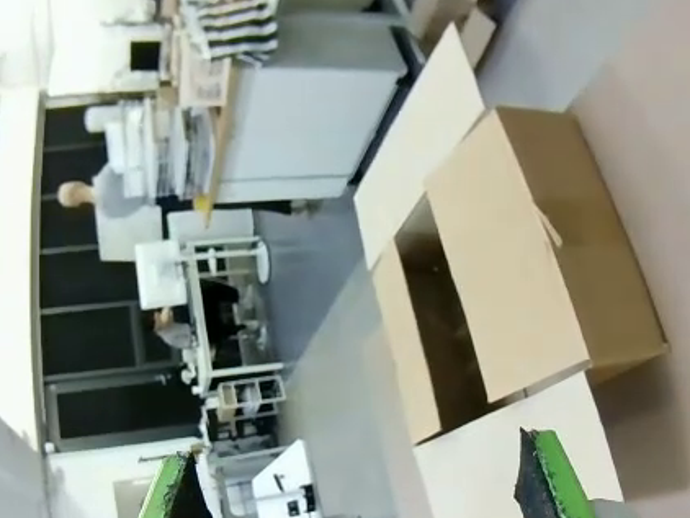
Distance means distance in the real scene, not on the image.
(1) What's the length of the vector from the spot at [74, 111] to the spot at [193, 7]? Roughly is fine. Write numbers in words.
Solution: Four hundred fifteen centimetres.
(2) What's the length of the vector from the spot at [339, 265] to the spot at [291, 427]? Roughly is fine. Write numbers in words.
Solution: One hundred seventy-six centimetres.
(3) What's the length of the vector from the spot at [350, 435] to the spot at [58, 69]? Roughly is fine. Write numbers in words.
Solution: Four hundred thirty-eight centimetres.
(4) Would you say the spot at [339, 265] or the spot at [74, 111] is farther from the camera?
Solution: The spot at [74, 111].
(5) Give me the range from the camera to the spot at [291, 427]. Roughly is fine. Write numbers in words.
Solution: Four hundred sixty-one centimetres.
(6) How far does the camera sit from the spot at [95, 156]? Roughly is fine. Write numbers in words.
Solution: Five hundred sixty-one centimetres.
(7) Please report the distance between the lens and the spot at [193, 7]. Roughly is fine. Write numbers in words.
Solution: Two hundred nineteen centimetres.
